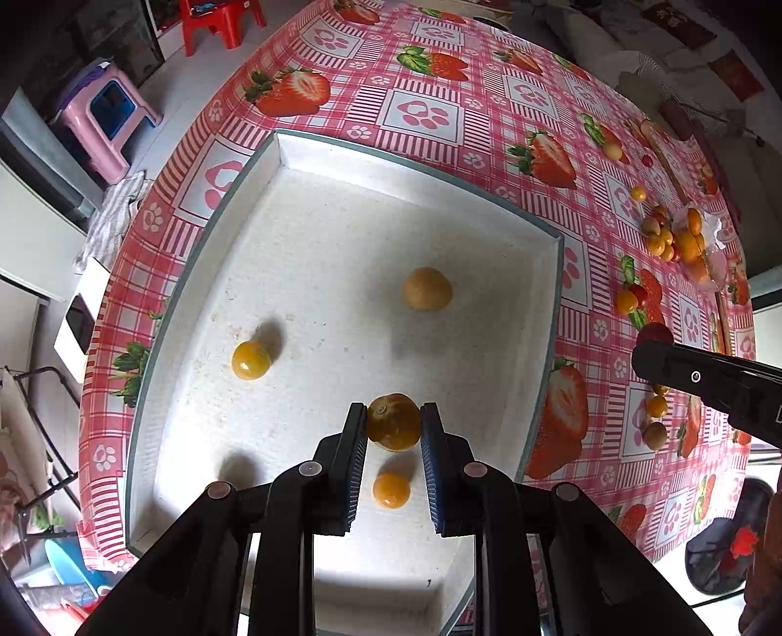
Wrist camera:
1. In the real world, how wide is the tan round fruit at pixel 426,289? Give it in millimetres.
29 mm
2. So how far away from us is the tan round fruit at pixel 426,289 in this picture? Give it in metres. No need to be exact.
0.16 m
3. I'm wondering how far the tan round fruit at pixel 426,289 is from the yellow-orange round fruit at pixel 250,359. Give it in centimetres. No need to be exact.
10 cm
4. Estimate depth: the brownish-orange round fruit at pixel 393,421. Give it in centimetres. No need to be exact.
11 cm
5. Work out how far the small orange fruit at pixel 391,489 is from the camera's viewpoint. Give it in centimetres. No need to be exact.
15 cm
